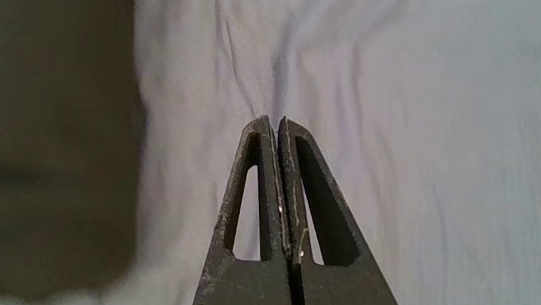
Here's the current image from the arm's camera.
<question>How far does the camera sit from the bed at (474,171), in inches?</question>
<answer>Close to 16.3 in.</answer>
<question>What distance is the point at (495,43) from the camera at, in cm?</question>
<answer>Its depth is about 44.8 cm.</answer>
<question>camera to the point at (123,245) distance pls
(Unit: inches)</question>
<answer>Roughly 13.0 in.</answer>
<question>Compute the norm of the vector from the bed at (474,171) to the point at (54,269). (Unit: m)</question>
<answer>Estimated: 0.369 m.</answer>
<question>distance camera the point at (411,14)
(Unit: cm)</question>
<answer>Somewhere near 45.1 cm.</answer>
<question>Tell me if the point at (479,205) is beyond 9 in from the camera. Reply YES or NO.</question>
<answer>YES</answer>
